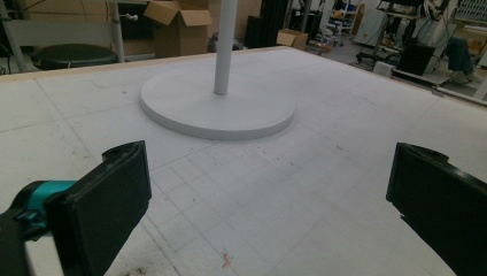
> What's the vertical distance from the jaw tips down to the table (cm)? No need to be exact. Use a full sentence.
The tool tip's height over the table is 8cm.
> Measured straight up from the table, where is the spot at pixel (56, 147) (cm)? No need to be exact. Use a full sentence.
The spot at pixel (56, 147) is 0cm above the table.
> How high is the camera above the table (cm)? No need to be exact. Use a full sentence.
The camera is 14cm above the table.
